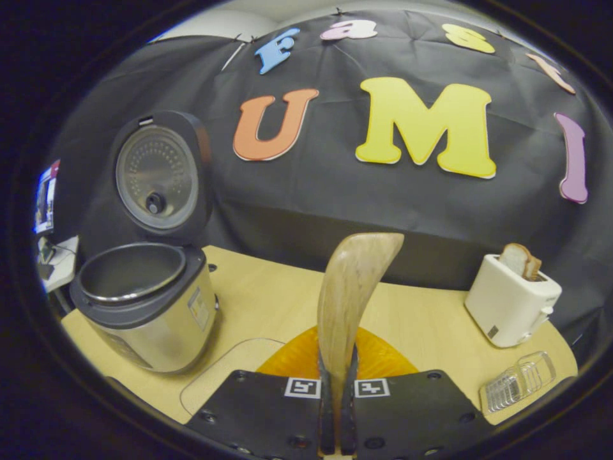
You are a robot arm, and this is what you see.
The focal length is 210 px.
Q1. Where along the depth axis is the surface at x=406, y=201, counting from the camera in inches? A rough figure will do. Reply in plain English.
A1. Depth: 18 inches.

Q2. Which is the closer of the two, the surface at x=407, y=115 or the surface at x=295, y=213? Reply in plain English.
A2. The surface at x=407, y=115 sits closer.

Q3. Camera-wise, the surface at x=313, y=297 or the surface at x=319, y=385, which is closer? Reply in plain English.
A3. The surface at x=319, y=385 is closer to the camera.

